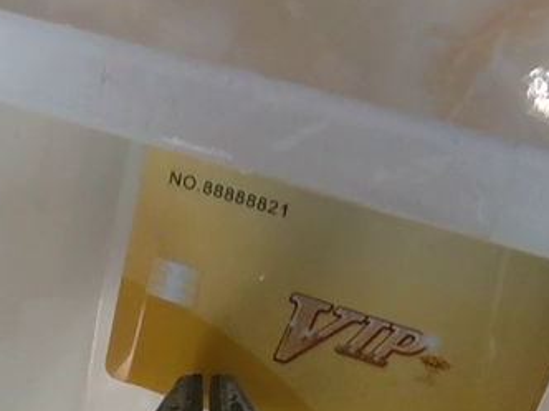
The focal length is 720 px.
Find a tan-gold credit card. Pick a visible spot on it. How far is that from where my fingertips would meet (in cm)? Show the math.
Where the fingertips would meet: pixel (206, 387), depth ≈ 14.9 cm
Tan-gold credit card: pixel (382, 324), depth ≈ 14.0 cm
Ahead = object depth − fingertip depth = 14.0 − 14.9 = -0.9 cm
Right of the fingertips ≈ 3.5 cm
Down from the fingertips ≈ -1.3 cm
Distance = √(ahead² + right² + down²) = √((-0.9)² + 3.5² + (-1.3)²) = 3.8 cm
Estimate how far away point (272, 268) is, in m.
0.143
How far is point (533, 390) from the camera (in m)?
0.137
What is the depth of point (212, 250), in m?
0.146
